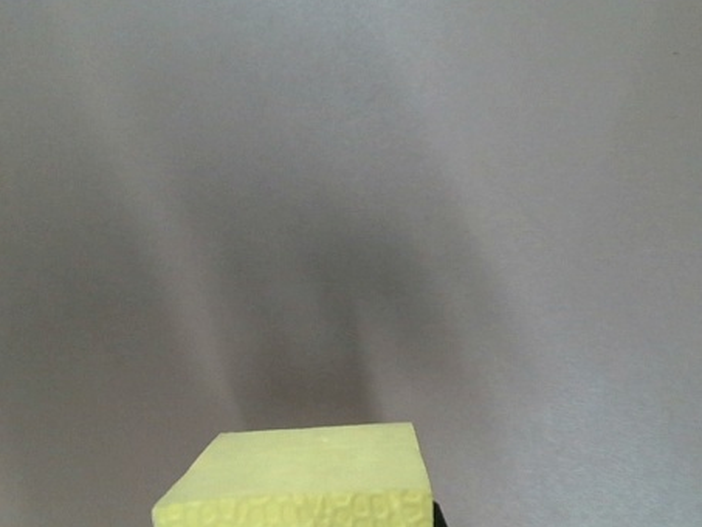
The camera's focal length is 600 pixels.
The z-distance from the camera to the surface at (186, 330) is 30.9 cm.
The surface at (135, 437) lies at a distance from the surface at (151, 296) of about 7.4 cm.
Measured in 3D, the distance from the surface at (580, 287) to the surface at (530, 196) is 4.9 cm.
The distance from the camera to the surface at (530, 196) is 28.6 cm.
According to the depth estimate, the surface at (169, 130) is 32.5 cm from the camera.
